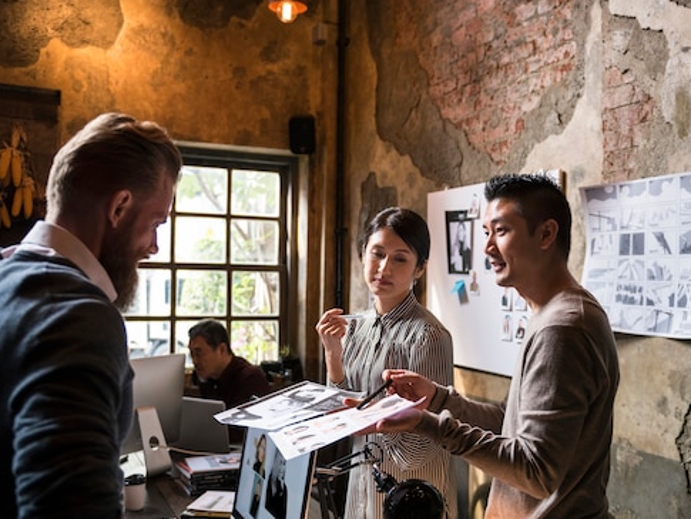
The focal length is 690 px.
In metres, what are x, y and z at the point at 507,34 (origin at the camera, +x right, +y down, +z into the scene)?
(0.73, -1.01, 3.12)

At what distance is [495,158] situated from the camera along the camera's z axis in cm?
319

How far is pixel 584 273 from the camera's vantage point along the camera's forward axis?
2561 mm

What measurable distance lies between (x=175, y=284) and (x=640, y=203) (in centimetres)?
310

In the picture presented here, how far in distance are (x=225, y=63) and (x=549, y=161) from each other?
8.09ft

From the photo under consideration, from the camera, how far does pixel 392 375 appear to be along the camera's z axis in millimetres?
1785

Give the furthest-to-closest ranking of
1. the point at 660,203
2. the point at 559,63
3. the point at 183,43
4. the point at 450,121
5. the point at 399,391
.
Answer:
the point at 183,43
the point at 450,121
the point at 559,63
the point at 660,203
the point at 399,391

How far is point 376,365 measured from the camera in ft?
7.89

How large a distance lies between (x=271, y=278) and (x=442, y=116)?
184 centimetres

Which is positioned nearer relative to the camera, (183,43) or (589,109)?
(589,109)

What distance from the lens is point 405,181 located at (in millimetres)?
3920

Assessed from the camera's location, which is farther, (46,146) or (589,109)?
(46,146)

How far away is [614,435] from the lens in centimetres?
242

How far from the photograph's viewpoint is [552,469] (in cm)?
145

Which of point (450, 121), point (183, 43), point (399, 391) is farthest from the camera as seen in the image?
point (183, 43)

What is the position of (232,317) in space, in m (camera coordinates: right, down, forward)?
(-0.77, 0.39, 4.69)

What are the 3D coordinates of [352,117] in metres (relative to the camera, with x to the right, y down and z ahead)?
(0.05, -0.94, 4.57)

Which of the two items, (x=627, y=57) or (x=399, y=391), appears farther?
(x=627, y=57)

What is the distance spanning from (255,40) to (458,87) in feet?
5.55

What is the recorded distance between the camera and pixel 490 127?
3.22 metres

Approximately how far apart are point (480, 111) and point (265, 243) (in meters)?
2.05

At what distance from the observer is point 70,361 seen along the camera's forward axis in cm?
88

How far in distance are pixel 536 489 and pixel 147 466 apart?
1.73 m
